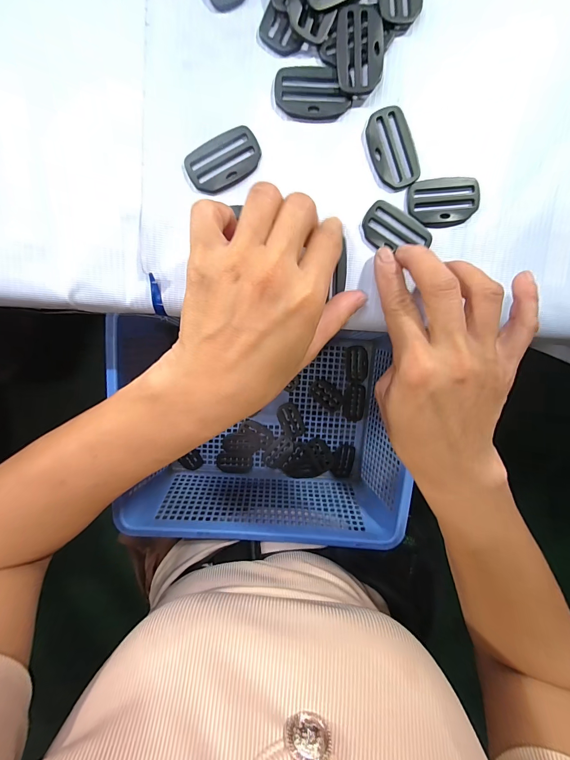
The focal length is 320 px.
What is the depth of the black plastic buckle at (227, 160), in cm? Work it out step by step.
Edge pixels: (190, 181), (258, 142)
Real size ≈ 4.8 cm
Apparent size = √((258 - 190)² + (181 - 142)²) = 78 px
Depth = focal length × real size / apparent size = 320 × 4.8 / 78 = 19.7 cm
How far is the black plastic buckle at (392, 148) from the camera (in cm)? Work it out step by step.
Edge pixels: (378, 110), (403, 189)
Real size ≈ 5.2 cm
Apparent size = √((403 - 378)² + (189 - 110)²) = 83 px
Depth = focal length × real size / apparent size = 320 × 5.2 / 83 = 20.0 cm
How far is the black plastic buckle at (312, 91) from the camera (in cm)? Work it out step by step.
Edge pixels: (274, 100), (351, 100)
Real size ≈ 4.6 cm
Apparent size = 351 - 274 = 77 px
Depth = focal length × real size / apparent size = 320 × 4.6 / 77 = 19.1 cm
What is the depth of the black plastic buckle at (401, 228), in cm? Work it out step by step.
Edge pixels: (369, 208), (428, 248)
Real size ≈ 4.6 cm
Apparent size = √((428 - 369)² + (248 - 208)²) = 71 px
Depth = focal length × real size / apparent size = 320 × 4.6 / 71 = 20.7 cm
